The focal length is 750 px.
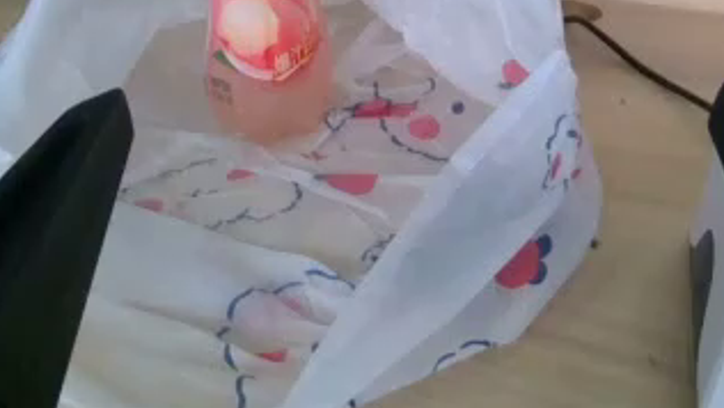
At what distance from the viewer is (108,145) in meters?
0.110

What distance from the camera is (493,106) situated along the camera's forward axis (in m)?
0.395

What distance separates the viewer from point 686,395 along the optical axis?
0.861 ft

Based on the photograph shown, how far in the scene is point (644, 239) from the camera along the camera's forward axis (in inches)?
12.93

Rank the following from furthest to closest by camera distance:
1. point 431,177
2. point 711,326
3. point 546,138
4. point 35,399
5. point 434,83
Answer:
1. point 434,83
2. point 431,177
3. point 546,138
4. point 711,326
5. point 35,399

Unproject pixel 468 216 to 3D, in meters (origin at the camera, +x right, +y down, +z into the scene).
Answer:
(0.041, 0.004, 0.286)

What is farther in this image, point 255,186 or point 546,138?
point 255,186

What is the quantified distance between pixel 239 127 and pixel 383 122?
0.079 m

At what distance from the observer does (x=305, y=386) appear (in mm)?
239

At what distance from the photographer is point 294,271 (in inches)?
12.23

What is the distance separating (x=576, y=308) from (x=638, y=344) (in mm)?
26

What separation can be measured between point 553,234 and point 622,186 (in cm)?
8.4

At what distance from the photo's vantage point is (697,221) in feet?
1.018

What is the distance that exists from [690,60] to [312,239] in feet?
0.998

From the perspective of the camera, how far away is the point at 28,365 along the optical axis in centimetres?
8.5

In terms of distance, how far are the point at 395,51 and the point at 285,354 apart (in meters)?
0.236

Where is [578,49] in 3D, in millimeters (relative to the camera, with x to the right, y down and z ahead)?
(146, -105, 494)

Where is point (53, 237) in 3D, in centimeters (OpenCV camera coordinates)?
(-3.7, 0.4, 9.1)

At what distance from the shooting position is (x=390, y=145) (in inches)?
15.52

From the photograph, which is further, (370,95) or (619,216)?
(370,95)

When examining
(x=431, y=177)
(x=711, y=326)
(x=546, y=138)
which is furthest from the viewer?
(x=431, y=177)

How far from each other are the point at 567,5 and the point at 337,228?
321 mm

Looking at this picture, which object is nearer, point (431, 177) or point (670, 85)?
point (431, 177)
